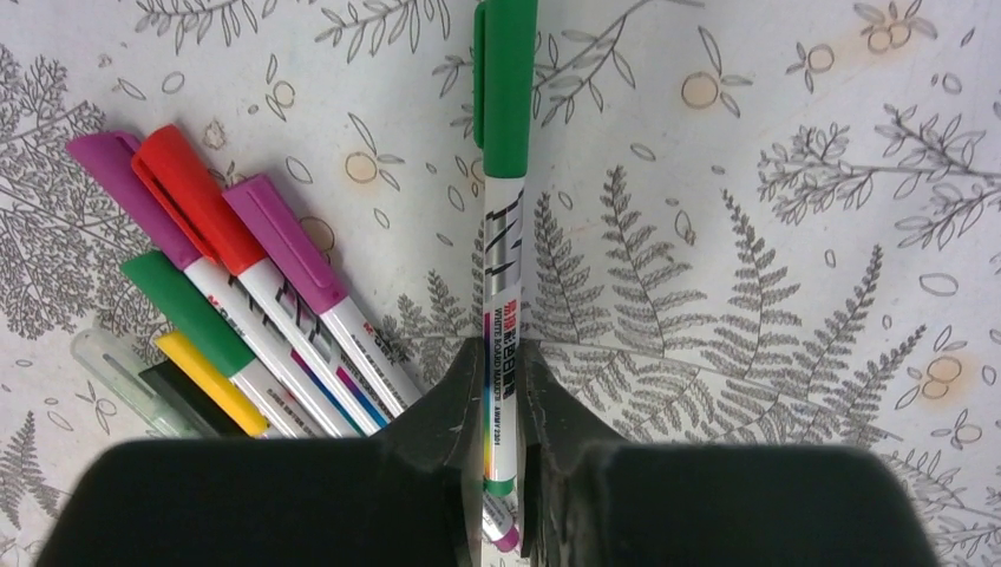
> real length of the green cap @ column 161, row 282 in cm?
4.2
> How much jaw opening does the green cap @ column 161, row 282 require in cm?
1.1
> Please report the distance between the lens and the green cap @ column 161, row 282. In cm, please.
14.1
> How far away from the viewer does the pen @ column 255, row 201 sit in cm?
13.1
